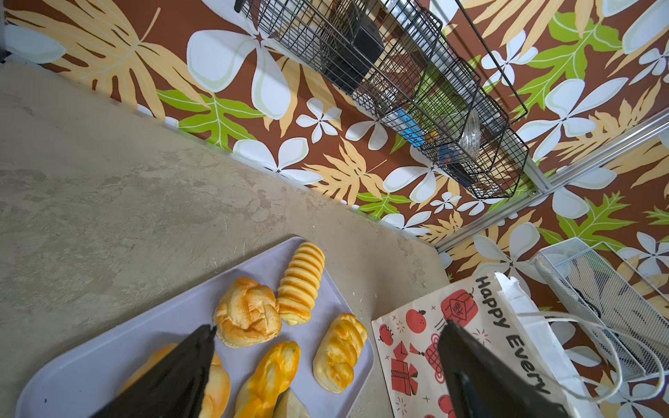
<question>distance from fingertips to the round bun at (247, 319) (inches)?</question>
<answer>9.9</answer>
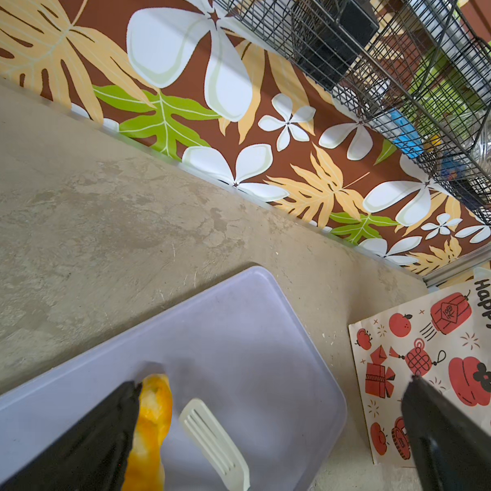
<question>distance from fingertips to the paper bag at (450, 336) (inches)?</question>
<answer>15.1</answer>
